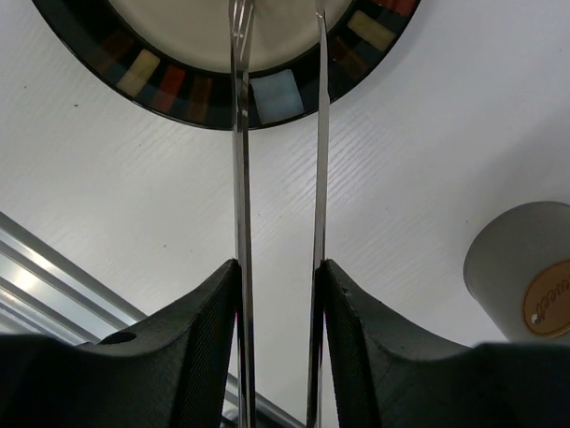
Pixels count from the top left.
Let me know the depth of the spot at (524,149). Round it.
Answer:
The camera is separated from the spot at (524,149) by 26cm.
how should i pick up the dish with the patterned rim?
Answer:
gently, by its rim
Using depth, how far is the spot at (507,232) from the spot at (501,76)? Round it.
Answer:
The distance of the spot at (507,232) from the spot at (501,76) is about 11cm.
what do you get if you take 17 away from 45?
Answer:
taking 17 away from 45 leaves 28.
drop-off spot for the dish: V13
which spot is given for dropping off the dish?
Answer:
the drop-off spot given is V13.
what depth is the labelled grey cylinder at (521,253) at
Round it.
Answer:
Measured from the camera, the labelled grey cylinder at (521,253) is 25cm away.
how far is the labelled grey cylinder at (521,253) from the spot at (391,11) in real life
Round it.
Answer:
The 3D distance between the spot at (391,11) and the labelled grey cylinder at (521,253) comes to 18cm.
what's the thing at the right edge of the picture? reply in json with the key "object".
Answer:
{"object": "grey cylinder with a brownish-orange round label"}
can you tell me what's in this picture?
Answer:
a gripper with two thin metal fingers reaches over a pale surface, with a dark-rimmed round dish at the top, a grey object on the right and metal rails at the lower left.
